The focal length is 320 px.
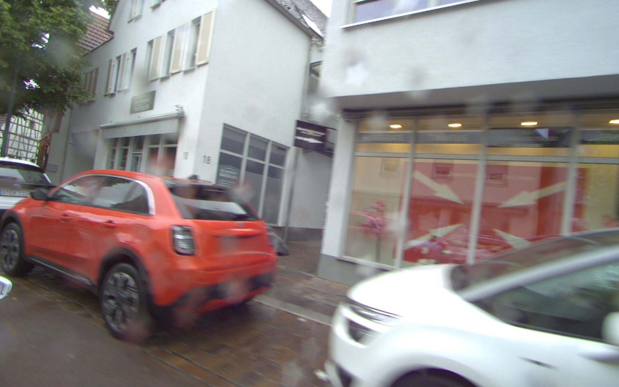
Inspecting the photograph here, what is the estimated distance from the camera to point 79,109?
15.2 metres

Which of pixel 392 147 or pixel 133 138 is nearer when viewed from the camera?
pixel 392 147

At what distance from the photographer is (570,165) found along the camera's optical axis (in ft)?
14.9

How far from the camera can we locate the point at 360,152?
6.82 m

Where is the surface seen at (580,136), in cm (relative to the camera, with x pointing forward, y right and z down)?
(449, 381, -77)

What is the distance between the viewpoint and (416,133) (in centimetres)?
572

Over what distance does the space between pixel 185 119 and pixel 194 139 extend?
732 mm

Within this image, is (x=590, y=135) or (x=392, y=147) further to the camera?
(x=392, y=147)

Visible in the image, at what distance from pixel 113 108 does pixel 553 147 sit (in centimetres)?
1375

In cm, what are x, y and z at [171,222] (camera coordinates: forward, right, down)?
(294, -127, 26)

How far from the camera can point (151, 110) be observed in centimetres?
1027

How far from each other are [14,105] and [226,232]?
1359 centimetres

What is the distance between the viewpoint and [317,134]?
21.6 ft

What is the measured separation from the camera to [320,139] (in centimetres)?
663

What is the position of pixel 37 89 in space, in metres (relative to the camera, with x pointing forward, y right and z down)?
(11.51, -9.68, -3.55)

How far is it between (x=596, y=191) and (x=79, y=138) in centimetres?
1936

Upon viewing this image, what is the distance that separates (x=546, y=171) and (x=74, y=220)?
695 cm

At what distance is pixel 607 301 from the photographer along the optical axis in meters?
2.58

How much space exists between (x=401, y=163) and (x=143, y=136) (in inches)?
310

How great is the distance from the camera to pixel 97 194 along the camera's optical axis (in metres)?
3.49

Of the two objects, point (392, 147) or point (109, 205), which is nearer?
point (109, 205)

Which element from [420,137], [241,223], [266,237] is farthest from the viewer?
[420,137]

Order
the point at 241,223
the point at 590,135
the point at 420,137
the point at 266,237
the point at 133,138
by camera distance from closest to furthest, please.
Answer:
the point at 241,223, the point at 266,237, the point at 590,135, the point at 420,137, the point at 133,138
